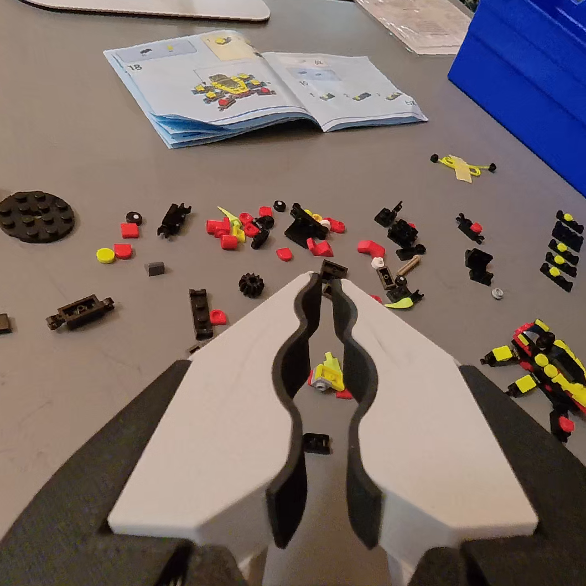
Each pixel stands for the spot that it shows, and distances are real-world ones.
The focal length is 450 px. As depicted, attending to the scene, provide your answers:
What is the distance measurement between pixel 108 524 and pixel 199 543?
0.014 m

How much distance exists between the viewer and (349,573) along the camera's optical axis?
17.3 centimetres

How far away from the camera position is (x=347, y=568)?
0.174m

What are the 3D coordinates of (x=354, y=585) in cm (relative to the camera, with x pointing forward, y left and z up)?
(17.1, -2.6, -11.9)

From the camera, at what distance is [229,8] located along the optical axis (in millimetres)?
435

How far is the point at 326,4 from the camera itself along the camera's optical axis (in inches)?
20.71

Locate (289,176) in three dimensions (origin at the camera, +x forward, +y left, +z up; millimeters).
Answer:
(319, 0, 80)

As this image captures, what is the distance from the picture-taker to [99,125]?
29.2 centimetres

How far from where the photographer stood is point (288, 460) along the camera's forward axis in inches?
2.86

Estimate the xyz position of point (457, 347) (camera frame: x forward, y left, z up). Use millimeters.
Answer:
(267, -104, -35)

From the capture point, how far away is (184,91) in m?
0.320

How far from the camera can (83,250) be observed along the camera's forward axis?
0.765ft

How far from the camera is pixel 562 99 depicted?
1.407 feet
